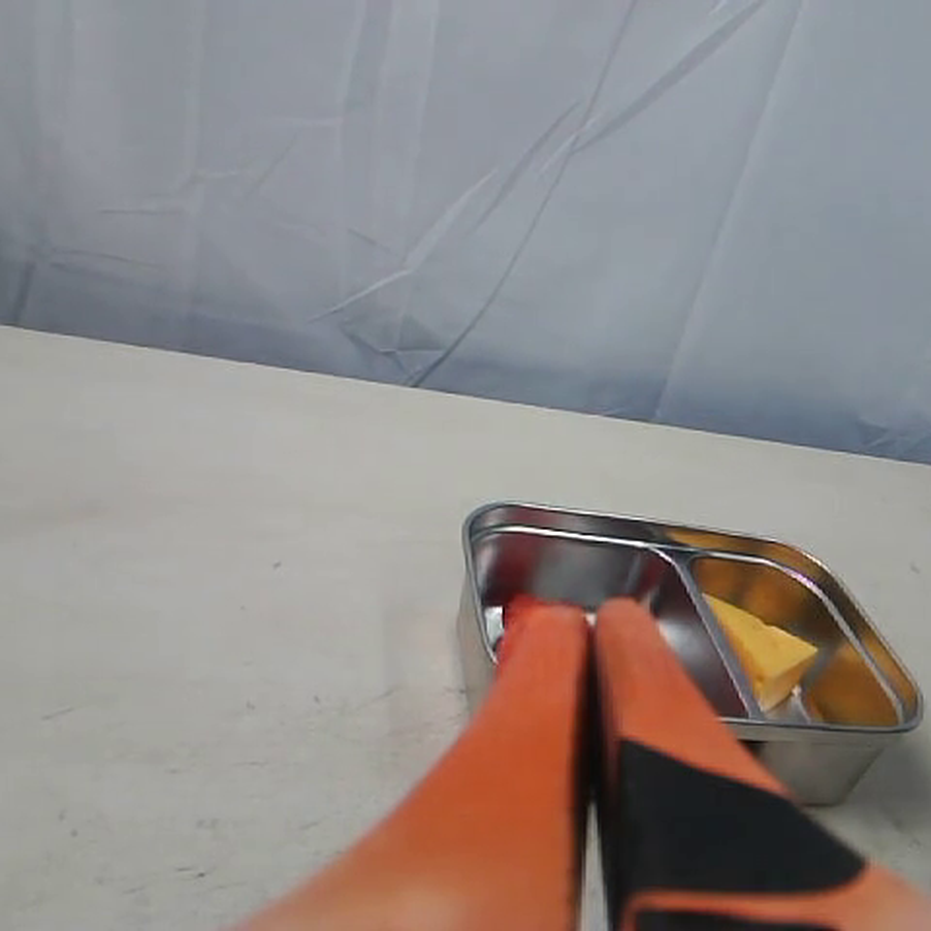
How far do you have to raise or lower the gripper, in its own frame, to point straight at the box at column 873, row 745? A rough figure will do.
Down 22 centimeters.
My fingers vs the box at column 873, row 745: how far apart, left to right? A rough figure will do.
Right 13 centimeters.
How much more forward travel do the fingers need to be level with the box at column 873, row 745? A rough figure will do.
Approximately 26 centimeters.
